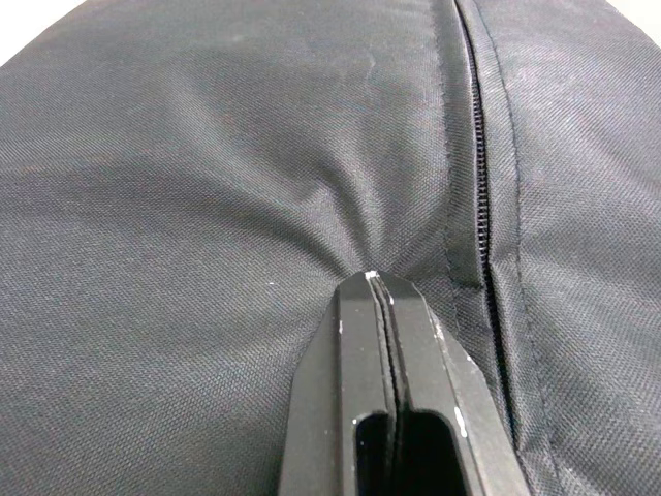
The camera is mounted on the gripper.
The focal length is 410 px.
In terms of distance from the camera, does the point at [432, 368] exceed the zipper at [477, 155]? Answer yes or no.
no

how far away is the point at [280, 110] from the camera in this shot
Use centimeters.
12.4 centimeters

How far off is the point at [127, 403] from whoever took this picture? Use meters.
0.084 meters

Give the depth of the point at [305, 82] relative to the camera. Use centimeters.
12.9 centimeters

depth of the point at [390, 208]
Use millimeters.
105 millimeters

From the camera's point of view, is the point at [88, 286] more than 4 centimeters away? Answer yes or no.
yes

